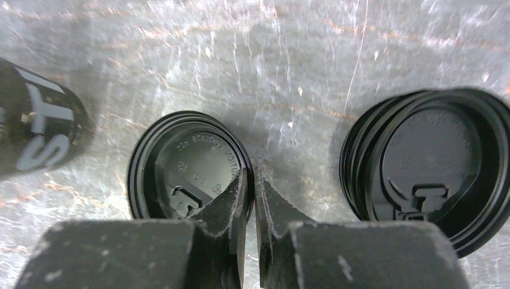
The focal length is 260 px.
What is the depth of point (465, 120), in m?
0.139
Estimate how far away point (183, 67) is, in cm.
19.1
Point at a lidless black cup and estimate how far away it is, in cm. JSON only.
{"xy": [43, 114], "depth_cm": 14.3}
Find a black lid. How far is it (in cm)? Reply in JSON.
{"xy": [190, 158], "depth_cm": 17.1}
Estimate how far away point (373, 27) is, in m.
0.180
